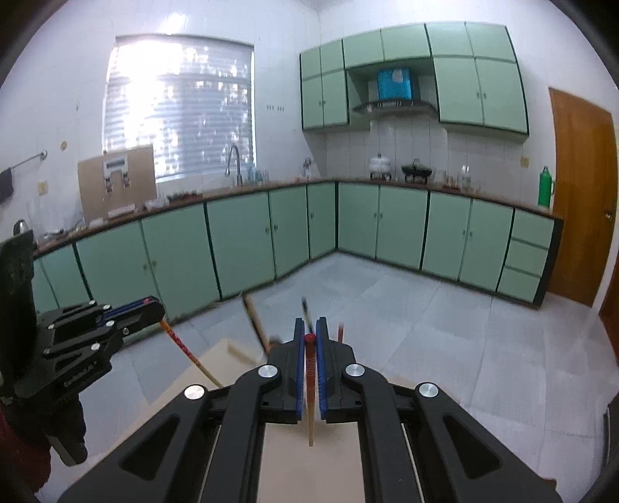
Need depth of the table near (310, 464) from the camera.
0.9ft

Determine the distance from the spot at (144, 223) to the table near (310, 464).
4.5ft

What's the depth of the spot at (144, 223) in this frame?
3.6ft

